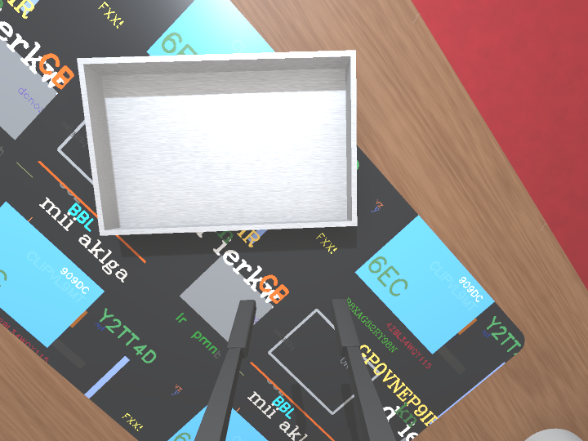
How far is point 62,153 away from the tray at 221,141?

around 15.9 centimeters

How far is point 370,117 away from point 559,306?

around 29.5 centimeters

How far is point 541,175 away from point 144,24?

around 127.8 centimeters

How far is point 243,36 away from point 117,314?

around 31.2 centimeters

the depth at point 243,36?

around 20.8 centimeters

Order point 541,175 and point 370,117 by distance to the camera: which is closest?

point 370,117

Report the depth value at point 117,314.

around 23.5 centimeters

